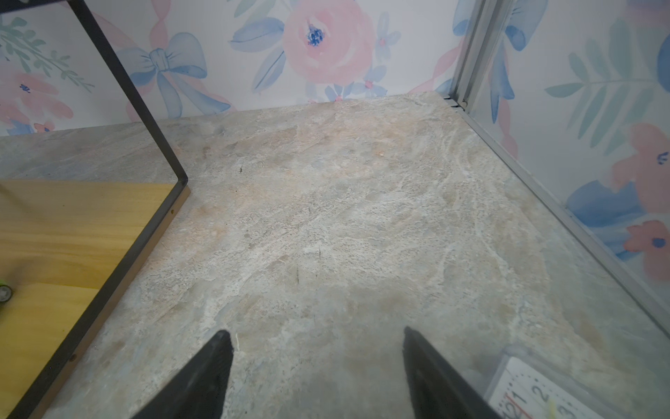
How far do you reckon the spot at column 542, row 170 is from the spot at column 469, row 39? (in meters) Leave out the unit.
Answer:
0.221
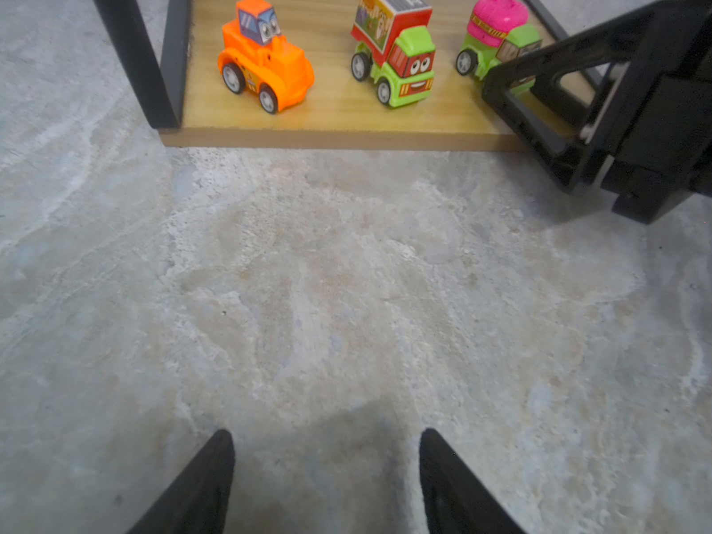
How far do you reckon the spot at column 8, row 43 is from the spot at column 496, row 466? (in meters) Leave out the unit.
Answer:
0.311
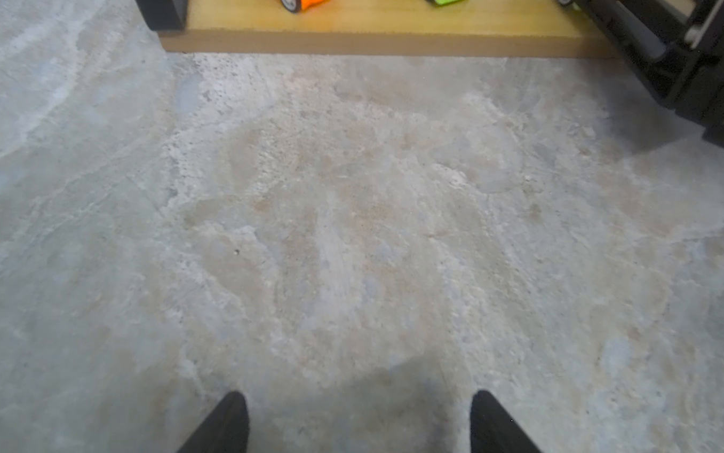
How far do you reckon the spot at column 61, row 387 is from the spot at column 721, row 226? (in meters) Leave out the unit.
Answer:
0.244
